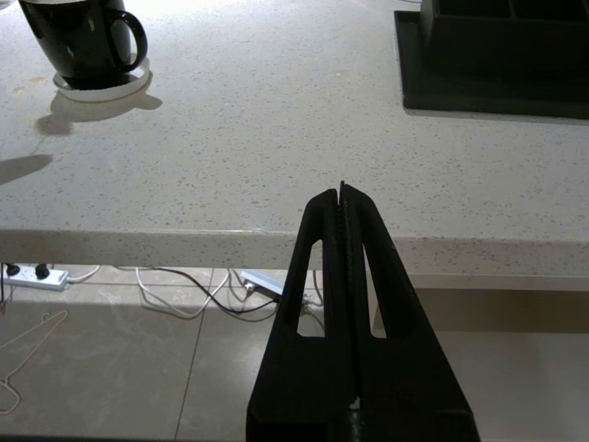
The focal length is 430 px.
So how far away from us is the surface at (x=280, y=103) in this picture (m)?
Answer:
about 0.413 m
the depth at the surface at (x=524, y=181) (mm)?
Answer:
about 310 mm
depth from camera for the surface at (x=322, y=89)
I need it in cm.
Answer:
about 43.0 cm
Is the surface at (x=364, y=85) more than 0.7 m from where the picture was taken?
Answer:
no
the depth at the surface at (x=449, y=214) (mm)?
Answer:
about 288 mm
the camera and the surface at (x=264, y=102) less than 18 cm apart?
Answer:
no
